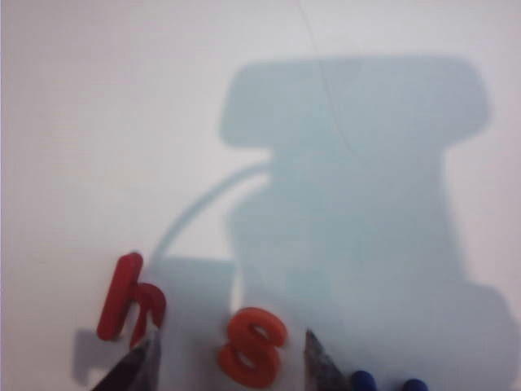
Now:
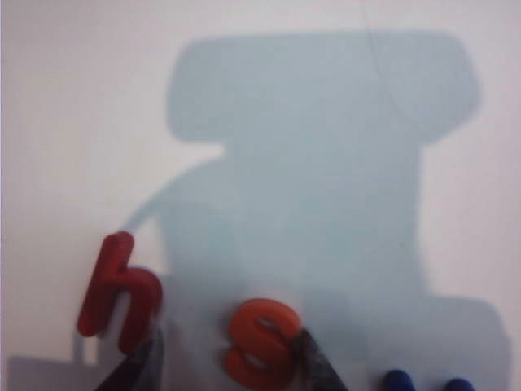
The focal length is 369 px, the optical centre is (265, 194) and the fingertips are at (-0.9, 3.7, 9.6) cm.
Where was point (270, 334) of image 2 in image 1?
[259, 338]
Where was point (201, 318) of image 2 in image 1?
[199, 325]
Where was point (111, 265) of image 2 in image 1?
[124, 281]
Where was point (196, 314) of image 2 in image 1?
[195, 322]
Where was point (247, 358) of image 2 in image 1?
[239, 358]
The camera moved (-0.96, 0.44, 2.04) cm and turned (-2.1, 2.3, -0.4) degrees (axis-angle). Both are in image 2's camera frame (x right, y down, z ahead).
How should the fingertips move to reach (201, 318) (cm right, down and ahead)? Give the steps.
Same point in image 1: (199, 325)
Lens distortion: small
Corrected for the turn = (199, 325) rotated by (2.1, -2.3, 0.4) degrees = (184, 310)
Disparity in x = 184 - 201 = -17 px
Pixels from centre = 184 - 265 = -81 px
Depth = (focal length * move right - pixels from centre * move ahead) / disparity = (369 * (-0.96) - (-81) * 2.04) / (-17) = (-354.24 - (-165.24)) / (-17) = -189 / (-17) = 11.1 cm
Right of the camera = (x - centre x) * depth / focal length = (201 - 265) * 11.1 / 369 = -1.9 cm
Down from the camera = (y - centre y) * depth / focal length = (318 - 194) * 11.1 / 369 = 3.7 cm
Offset = (right, down, depth) - fingertips = (-1.9, 3.7, 11.1) - (-0.9, 3.7, 9.6) = (-1.0, 0.0, 1.5) cm
Between the fingers? maybe
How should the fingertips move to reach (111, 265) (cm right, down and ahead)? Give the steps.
Same point in image 1: (124, 281)
Lens distortion: small
Corrected for the turn = (124, 281) rotated by (2.1, -2.3, 0.4) degrees = (107, 267)
Disparity in x = 107 - 111 = -4 px, too small to triangulate
Estimated depth ~ 10.4 cm
Right of the camera = (x - centre x) * depth / focal length = (111 - 265) * 10.4 / 369 = -4.3 cm
Down from the camera = (y - centre y) * depth / focal length = (265 - 194) * 10.4 / 369 = 2.0 cm
Offset = (right, down, depth) - fingertips = (-4.3, 2.0, 10.4) - (-0.9, 3.7, 9.6) = (-3.4, -1.7, 0.8) cm
Between the fingers? no
